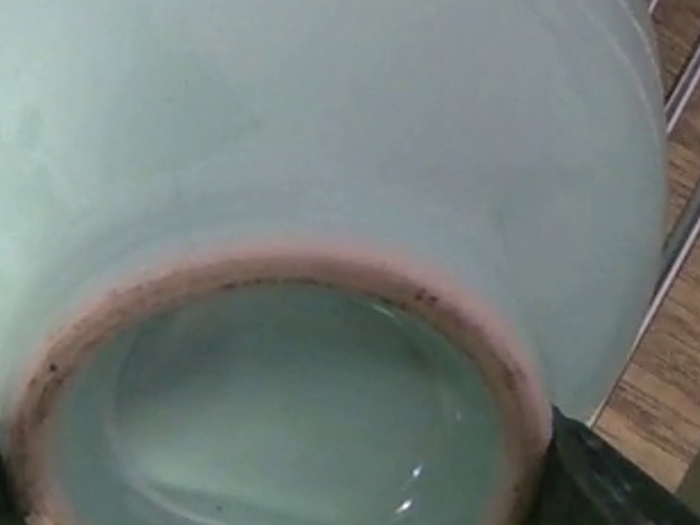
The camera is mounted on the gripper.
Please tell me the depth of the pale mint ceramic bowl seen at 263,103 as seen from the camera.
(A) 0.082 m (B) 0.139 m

A

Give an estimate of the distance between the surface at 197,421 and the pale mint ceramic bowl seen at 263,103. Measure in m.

0.034 m

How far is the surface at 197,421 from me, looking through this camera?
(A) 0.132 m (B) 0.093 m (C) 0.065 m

B

